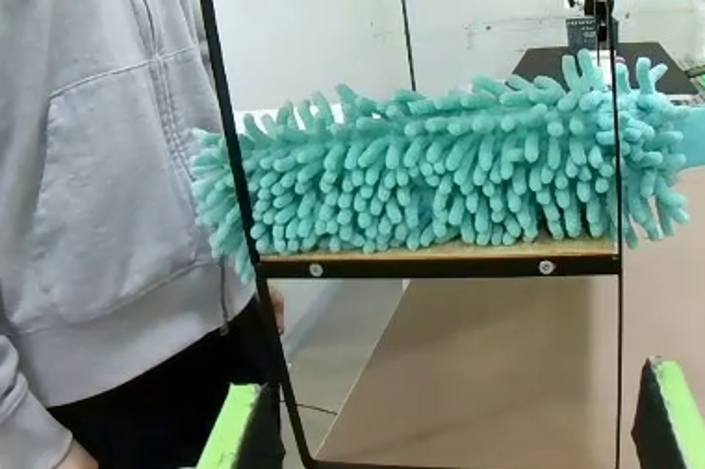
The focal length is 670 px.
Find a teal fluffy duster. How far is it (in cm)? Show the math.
Location: (496, 164)
Endpoints: (244, 159), (681, 145)
Apparent span = sqrt((681 - 244)^2 + (159 - 145)^2) = 437 px
Real span ≈ 24.3 cm
Depth = focal length * real span / apparent span = 670 * 24.3 / 437 = 37.3 cm
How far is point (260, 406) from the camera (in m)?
0.13
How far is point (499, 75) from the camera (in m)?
3.61
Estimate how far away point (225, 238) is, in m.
0.40
